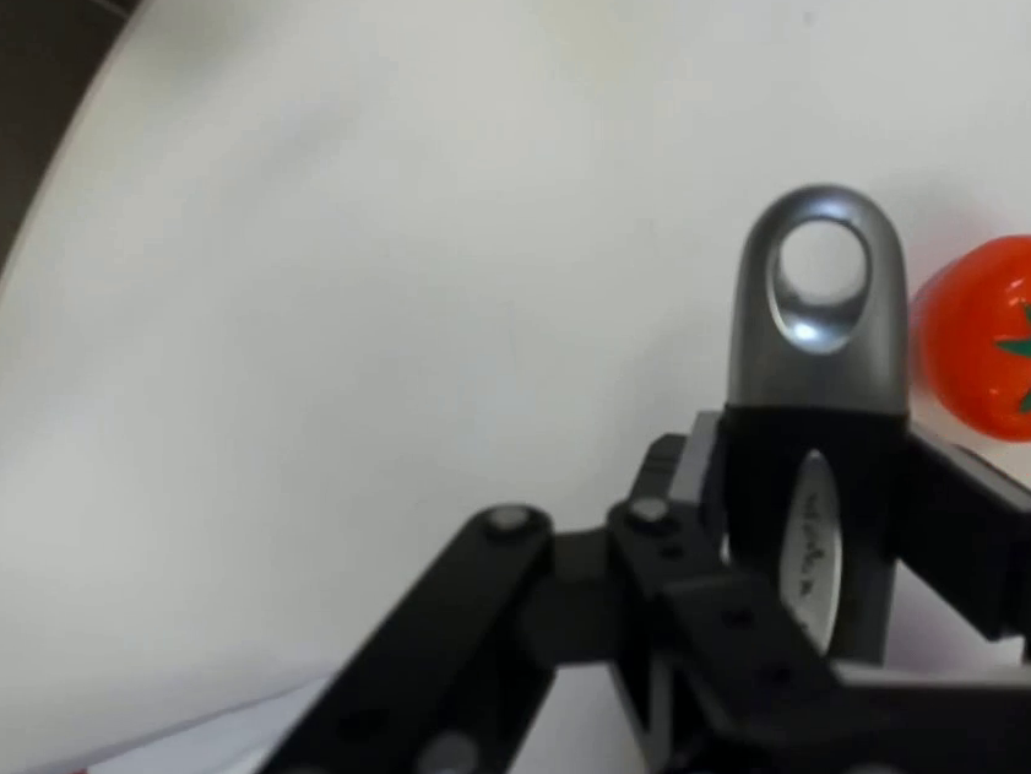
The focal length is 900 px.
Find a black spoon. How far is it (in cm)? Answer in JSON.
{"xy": [819, 373], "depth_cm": 15.3}
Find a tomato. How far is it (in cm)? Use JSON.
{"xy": [1023, 339], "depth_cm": 23.8}
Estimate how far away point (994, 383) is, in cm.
24.0
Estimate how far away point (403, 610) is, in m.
0.106
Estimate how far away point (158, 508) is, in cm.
24.5
